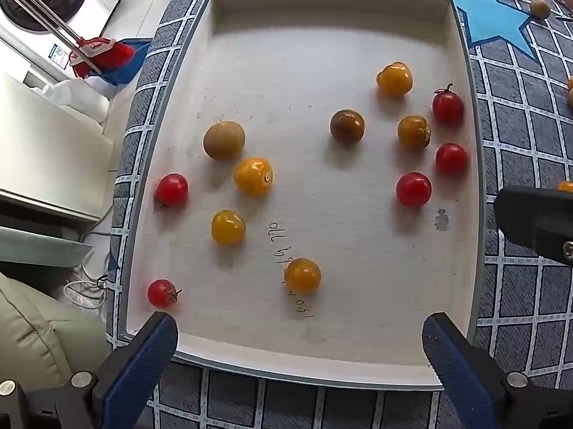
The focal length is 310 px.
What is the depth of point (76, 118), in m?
0.681
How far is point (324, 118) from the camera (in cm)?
20.5
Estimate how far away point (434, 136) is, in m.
0.196
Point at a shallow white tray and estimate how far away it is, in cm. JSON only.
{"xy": [278, 55], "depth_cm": 21.9}
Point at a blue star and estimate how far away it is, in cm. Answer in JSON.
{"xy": [490, 20], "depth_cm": 21.0}
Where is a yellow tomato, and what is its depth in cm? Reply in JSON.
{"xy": [253, 176], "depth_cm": 18.2}
